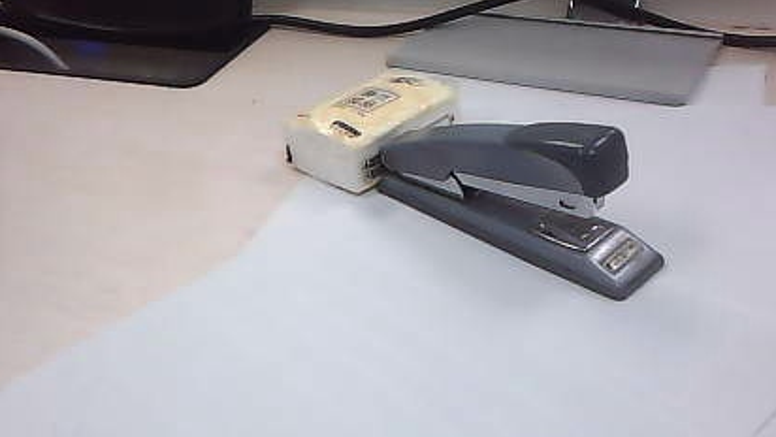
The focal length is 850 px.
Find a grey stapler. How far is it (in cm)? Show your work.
Position in the image: (522, 189)
Endpoints: (504, 249), (559, 123)
Span in pixels = sqrt((559 - 504)^2 + (249 - 123)^2) = 137 px
Real span ≈ 5.9 cm
Distance from the camera = focal length * real span / span in pixels = 850 * 5.9 / 137 = 36.6 cm
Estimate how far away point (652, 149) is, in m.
0.429
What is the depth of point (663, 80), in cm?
48.0
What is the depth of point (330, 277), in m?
0.366
